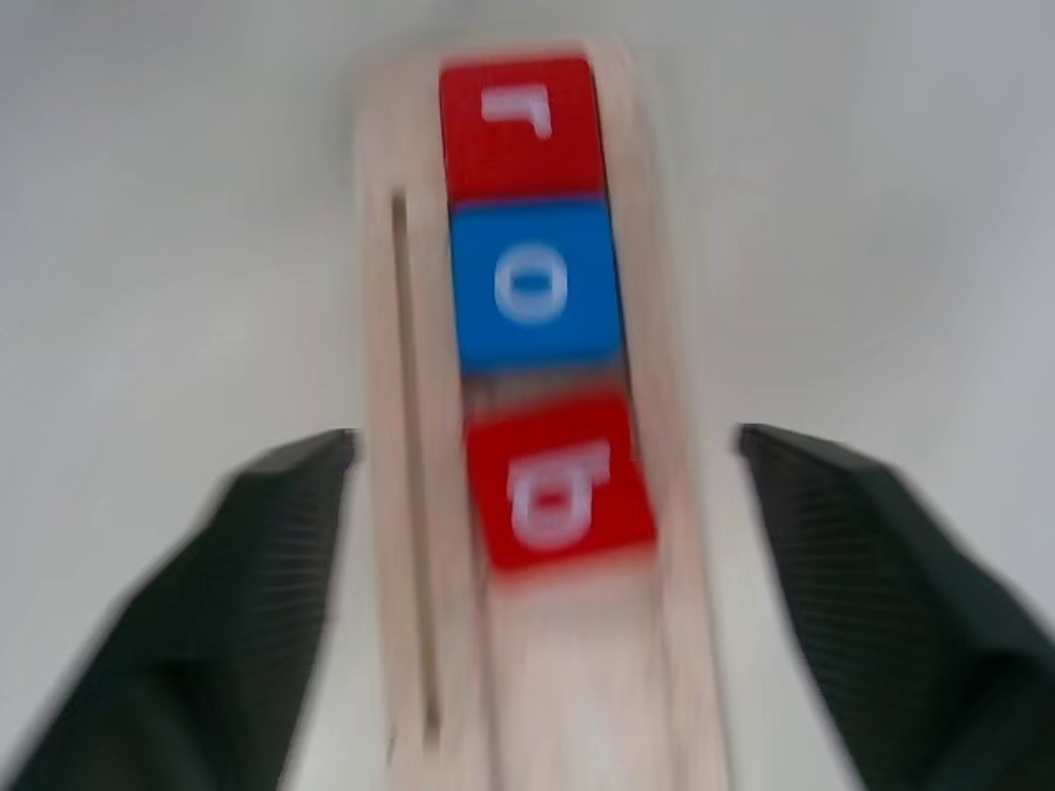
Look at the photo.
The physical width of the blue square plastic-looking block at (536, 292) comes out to 29 mm.
